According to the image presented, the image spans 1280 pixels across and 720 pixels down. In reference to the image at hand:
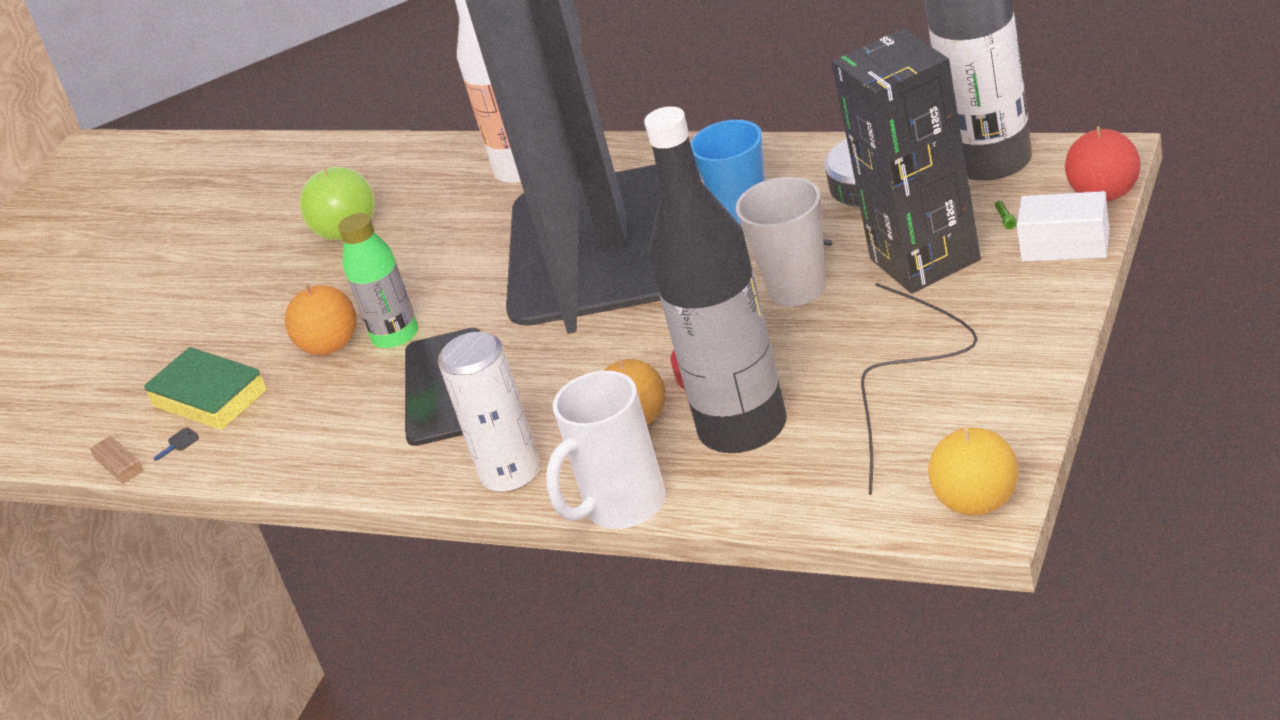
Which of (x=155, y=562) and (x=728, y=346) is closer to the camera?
(x=728, y=346)

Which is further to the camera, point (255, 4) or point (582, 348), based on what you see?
point (255, 4)

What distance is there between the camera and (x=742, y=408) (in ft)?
5.69

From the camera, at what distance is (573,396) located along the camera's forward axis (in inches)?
67.36

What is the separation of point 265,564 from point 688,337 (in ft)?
4.37

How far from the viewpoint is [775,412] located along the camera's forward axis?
1.76 metres

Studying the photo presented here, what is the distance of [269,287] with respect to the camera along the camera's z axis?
2119 mm

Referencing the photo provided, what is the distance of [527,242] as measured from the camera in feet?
6.76

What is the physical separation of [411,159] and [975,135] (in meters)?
0.62

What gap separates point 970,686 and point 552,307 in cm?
103.5

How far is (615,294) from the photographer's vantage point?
6.433 ft

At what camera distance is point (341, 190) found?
211.5 centimetres

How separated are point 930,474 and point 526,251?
564mm

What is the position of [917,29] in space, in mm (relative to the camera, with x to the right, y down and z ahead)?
(522, -621, 4061)

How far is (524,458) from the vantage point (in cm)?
177.3

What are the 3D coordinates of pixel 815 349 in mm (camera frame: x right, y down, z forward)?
(150, -9, 1848)

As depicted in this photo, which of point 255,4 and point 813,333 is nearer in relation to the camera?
point 813,333
